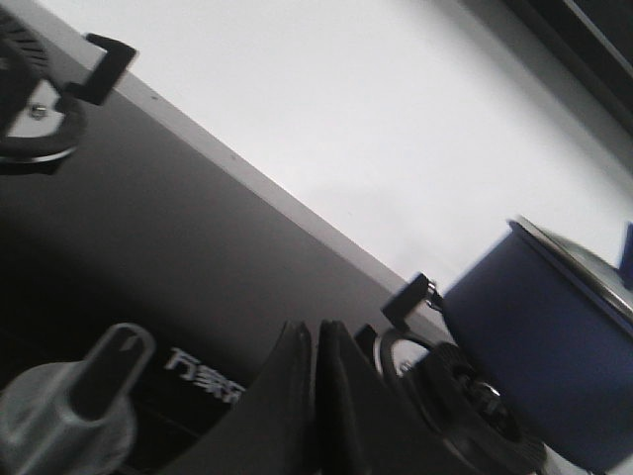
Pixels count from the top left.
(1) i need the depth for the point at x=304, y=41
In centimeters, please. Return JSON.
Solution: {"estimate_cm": 51.8}
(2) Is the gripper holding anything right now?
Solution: Nothing that can be seen
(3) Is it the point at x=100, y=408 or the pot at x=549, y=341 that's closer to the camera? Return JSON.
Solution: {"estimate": "point at x=100, y=408"}
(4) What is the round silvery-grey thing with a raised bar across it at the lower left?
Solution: It looks like a control knob on a gas stove.
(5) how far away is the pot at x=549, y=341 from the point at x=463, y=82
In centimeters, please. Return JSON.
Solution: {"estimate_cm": 33.7}
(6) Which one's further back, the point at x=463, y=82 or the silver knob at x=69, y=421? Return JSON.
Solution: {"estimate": "point at x=463, y=82"}
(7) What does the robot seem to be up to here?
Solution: It seems to be working at a gas stove, though the exact task isn't clear.
